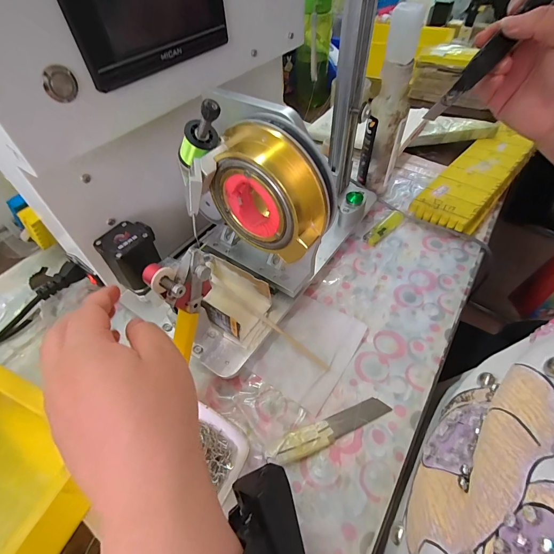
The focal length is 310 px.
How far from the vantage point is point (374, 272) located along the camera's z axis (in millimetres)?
399

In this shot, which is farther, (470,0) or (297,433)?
(470,0)

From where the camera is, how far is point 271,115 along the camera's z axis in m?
0.24

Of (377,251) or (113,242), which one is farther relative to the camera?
(377,251)

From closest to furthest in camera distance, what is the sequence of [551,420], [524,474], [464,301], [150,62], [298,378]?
1. [524,474]
2. [551,420]
3. [150,62]
4. [298,378]
5. [464,301]

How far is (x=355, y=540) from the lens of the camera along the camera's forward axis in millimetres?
241

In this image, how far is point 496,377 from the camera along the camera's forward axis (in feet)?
0.82

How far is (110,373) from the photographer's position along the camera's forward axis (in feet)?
0.50

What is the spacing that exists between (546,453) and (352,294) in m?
0.24

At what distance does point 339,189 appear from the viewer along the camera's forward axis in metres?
0.44

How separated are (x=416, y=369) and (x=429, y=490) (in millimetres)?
140

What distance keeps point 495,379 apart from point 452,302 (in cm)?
13.4

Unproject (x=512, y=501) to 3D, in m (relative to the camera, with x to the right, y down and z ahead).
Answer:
(0.106, 0.101, 0.141)

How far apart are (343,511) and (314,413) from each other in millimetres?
78

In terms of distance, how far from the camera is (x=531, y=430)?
16.8 centimetres

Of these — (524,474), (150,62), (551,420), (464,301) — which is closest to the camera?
(524,474)

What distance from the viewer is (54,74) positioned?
0.20 meters

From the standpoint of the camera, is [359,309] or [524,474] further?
[359,309]

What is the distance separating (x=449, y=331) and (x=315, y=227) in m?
0.20

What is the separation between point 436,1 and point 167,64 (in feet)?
3.12

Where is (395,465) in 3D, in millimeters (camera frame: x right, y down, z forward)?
(102, 162, 268)

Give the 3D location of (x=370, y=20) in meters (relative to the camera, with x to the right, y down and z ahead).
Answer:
(0.096, -0.264, 0.320)

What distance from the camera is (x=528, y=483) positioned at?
0.461ft
